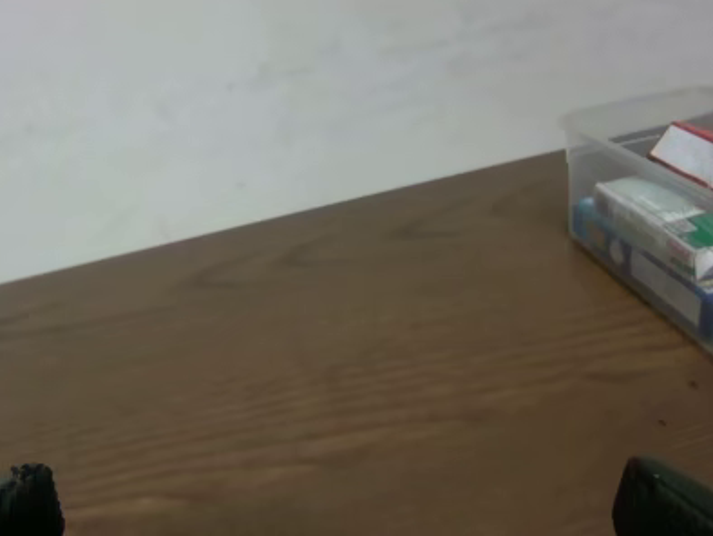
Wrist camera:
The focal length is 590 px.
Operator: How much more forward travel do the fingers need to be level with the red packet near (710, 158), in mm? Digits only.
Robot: 297
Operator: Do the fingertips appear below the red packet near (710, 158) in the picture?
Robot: yes
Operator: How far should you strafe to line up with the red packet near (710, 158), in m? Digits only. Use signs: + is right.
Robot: 0.245
